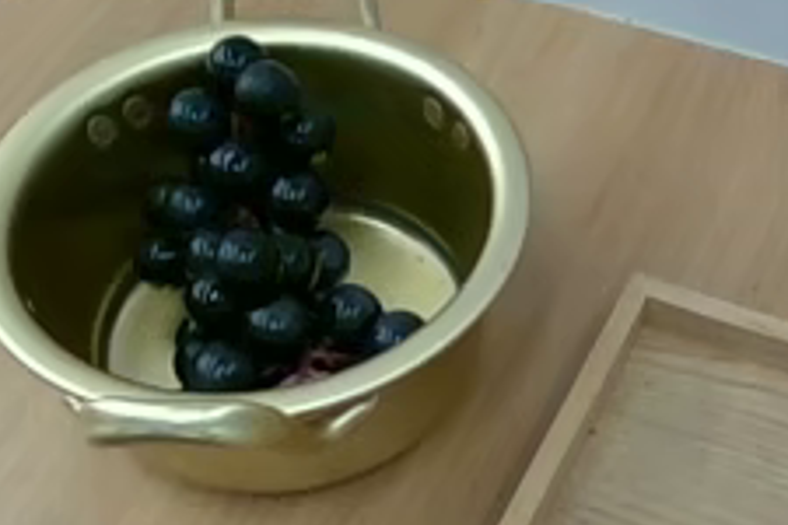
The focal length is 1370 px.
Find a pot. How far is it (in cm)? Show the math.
Location: (429, 162)
Edges: (103, 63), (433, 426)
Span in pixels = sqrt((433 - 103)^2 + (426 - 63)^2) = 491 px
Actual span: about 15.9 cm
Distance from the camera = focal length * actual span / span in pixels = 1370 * 15.9 / 491 = 44.4 cm
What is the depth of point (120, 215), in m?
0.456
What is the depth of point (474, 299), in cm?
38.3
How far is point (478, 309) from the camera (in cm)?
38.2
